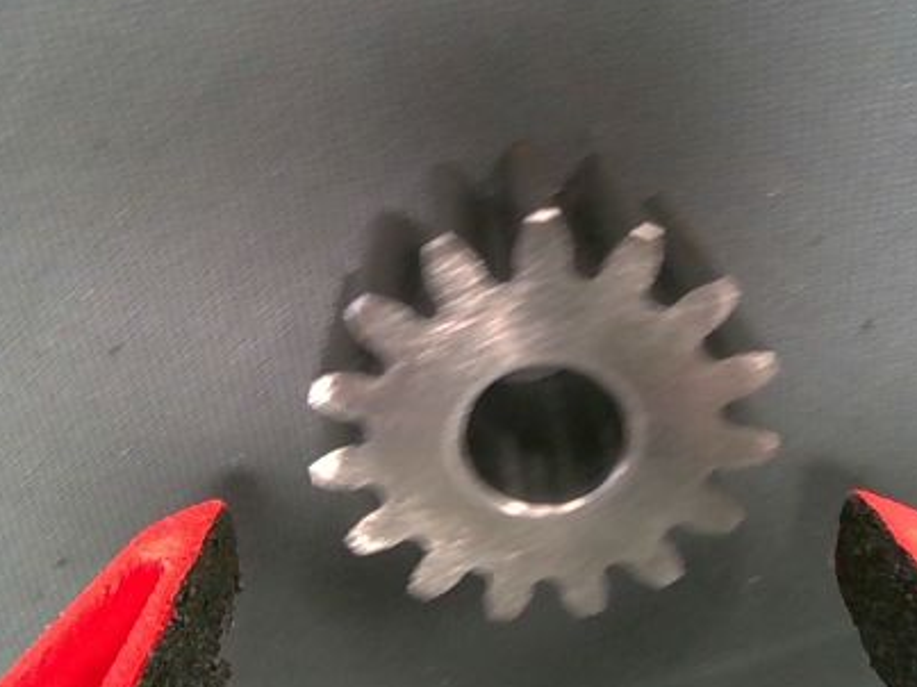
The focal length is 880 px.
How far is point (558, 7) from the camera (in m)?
0.087
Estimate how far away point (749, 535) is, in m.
0.114
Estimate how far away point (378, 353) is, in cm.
7.6
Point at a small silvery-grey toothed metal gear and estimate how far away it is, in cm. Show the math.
Pixel: (597, 330)
Endpoints: (331, 418), (723, 407)
Size in the image = √((723 − 331)² + (418 − 407)²) = 392 px
Physical size ≈ 3.5 cm
Distance = focal length × physical size / size in the image = 880 × 3.5 / 392 = 7.9 cm
